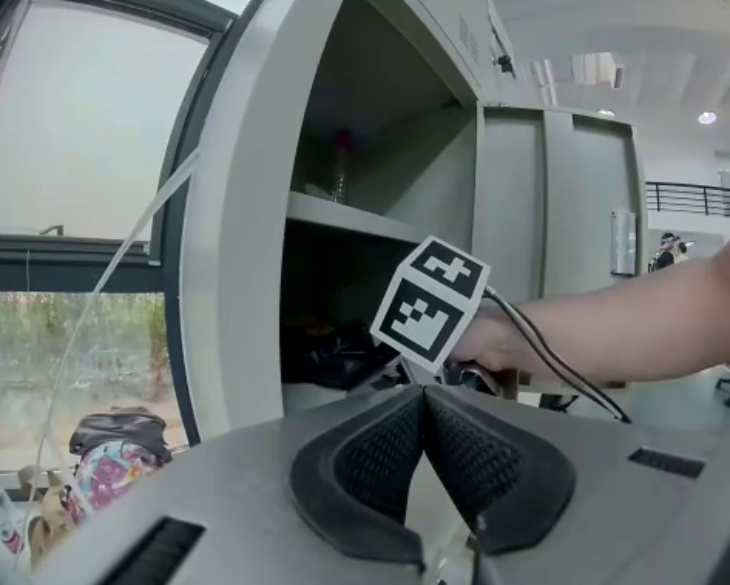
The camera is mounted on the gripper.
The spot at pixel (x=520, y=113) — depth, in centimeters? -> Roughly 22.3 cm from the viewpoint.
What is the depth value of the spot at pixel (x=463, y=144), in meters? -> About 0.288 m.
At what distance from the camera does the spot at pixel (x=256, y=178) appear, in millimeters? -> That's 97 mm.
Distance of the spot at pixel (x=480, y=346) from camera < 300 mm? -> Yes.
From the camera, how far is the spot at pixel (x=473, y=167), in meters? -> 0.282 m or so.
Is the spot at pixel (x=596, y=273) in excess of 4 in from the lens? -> Yes.
